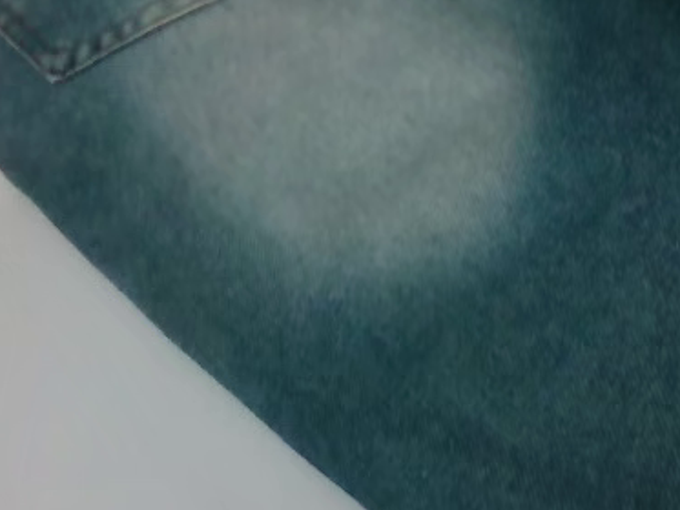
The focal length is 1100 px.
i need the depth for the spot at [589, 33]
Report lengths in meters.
Approx. 0.255 m.
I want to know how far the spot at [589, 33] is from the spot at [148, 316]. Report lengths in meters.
Approx. 0.135 m.
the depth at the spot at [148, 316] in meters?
Approx. 0.298 m.
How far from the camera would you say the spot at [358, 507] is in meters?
Approx. 0.248 m.
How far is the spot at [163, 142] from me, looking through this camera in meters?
Approx. 0.315 m.
